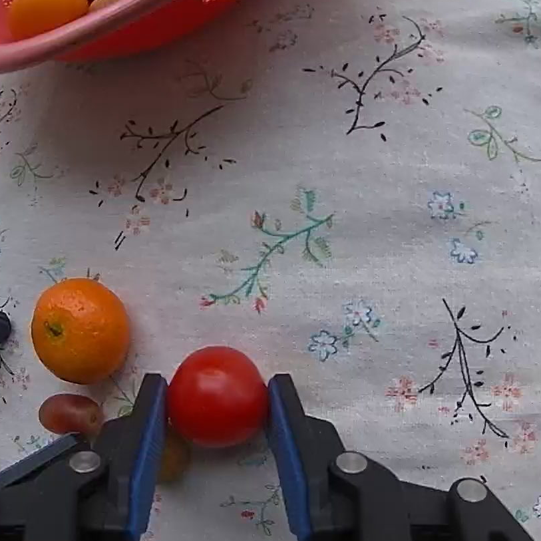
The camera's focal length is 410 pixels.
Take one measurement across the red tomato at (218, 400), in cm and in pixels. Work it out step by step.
Physical size ~ 3.0 cm
Opposite edges: (218, 345), (218, 447)
Size in pixels = 447 - 345 = 102 px
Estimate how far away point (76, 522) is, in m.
0.064
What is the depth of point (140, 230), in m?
0.155
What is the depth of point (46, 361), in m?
0.134
